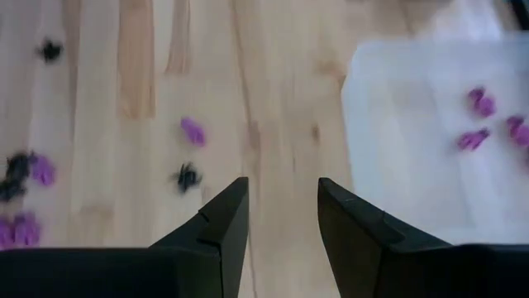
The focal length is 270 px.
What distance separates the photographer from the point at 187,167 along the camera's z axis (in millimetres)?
279

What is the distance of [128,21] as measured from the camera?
320 millimetres

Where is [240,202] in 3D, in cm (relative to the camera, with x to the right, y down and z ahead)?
(-0.6, 1.7, 8.1)

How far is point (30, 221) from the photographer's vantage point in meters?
0.256

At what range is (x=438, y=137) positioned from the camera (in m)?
0.294

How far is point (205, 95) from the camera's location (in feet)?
0.983

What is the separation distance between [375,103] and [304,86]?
0.082m

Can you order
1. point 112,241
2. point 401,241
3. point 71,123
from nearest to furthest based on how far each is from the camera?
point 401,241
point 112,241
point 71,123

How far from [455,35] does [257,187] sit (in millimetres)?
303

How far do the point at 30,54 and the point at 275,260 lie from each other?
0.354 meters

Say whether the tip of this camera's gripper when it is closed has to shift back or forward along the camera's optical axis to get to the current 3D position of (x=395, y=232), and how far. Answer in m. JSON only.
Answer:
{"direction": "back", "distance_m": 0.044}

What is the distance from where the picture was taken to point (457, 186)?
281mm

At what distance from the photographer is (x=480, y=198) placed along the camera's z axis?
27.8 centimetres

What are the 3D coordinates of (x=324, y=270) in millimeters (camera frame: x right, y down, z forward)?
(61, 118, 259)

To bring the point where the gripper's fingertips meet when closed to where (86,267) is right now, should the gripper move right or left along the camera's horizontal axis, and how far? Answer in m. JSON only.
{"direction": "left", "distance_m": 0.033}

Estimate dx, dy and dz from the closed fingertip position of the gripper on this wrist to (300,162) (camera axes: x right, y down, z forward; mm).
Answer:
(31, -3, 175)

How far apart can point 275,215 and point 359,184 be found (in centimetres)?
9.3

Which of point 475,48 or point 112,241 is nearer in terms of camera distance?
point 112,241

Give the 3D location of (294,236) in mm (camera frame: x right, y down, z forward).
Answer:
(33, 87, 266)

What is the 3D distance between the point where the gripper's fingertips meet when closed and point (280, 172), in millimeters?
172

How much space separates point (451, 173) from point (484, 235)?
68 millimetres

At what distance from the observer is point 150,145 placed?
28.4cm

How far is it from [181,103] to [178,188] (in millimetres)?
94

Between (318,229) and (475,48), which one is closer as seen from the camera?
(318,229)

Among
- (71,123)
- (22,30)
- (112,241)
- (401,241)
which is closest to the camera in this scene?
(401,241)

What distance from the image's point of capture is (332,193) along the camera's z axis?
0.091 metres

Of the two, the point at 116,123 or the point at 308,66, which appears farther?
the point at 308,66
